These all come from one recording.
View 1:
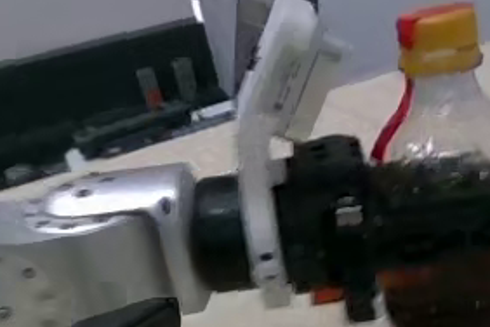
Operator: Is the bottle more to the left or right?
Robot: Right
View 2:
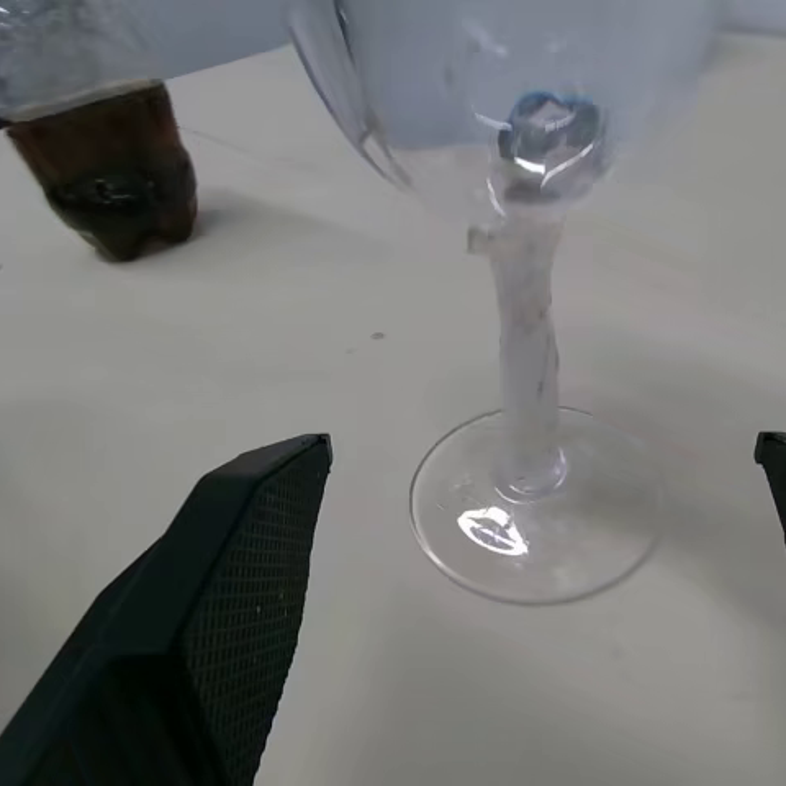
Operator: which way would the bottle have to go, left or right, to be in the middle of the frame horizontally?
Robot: Right
